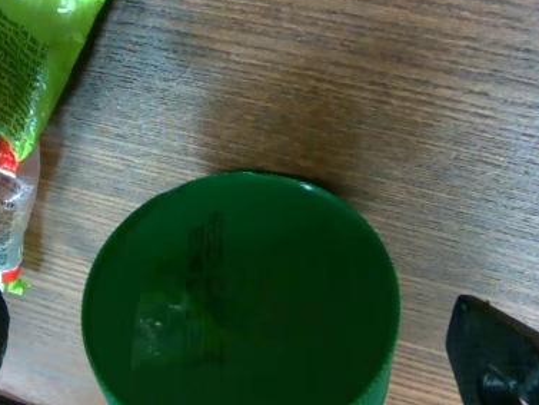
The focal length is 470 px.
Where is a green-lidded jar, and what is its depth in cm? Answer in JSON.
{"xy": [242, 296], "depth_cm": 9.7}
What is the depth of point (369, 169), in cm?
11.2
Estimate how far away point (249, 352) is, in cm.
8.9
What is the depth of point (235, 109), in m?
0.112
